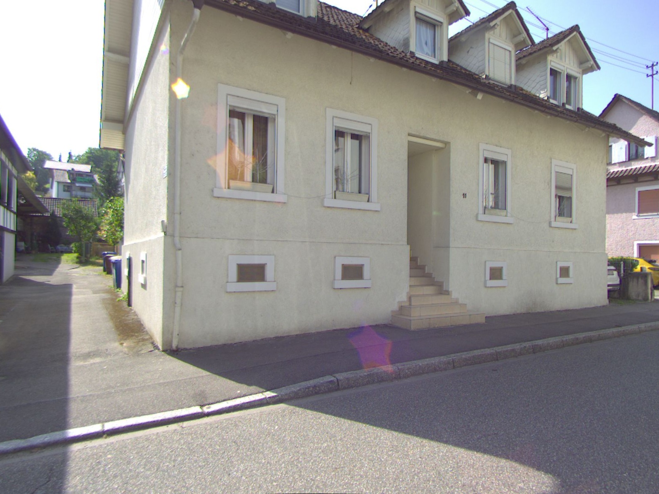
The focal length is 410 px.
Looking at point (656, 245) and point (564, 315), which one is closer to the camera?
point (564, 315)

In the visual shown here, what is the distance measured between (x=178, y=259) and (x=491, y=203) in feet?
26.8

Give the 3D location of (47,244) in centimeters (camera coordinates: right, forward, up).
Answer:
(-2765, 3893, 22)

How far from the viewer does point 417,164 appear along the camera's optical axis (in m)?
10.2

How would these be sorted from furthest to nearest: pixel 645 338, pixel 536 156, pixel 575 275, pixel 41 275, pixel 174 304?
1. pixel 41 275
2. pixel 575 275
3. pixel 536 156
4. pixel 645 338
5. pixel 174 304

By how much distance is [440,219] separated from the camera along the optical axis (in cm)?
960

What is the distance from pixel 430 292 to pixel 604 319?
4339mm

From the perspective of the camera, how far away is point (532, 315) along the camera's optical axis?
1017 centimetres

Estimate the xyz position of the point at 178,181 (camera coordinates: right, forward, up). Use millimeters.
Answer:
(-2377, 6318, 989)

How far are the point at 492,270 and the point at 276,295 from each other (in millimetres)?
5926

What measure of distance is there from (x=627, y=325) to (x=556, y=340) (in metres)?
2.88

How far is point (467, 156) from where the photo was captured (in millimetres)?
9904

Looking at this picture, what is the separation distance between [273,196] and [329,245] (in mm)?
1409

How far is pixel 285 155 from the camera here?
732 centimetres

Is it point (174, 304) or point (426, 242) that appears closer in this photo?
point (174, 304)

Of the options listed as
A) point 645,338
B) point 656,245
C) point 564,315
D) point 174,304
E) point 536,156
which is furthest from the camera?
point 656,245

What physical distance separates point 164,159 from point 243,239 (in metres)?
1.73

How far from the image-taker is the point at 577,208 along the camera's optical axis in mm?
12453

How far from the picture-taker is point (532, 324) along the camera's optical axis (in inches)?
347

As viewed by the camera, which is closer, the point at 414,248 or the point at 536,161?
the point at 414,248

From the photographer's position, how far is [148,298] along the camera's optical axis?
7.04 m

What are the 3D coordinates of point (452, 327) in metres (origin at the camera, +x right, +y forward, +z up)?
(2.43, 8.14, -1.54)

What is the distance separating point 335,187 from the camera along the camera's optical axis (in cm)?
870
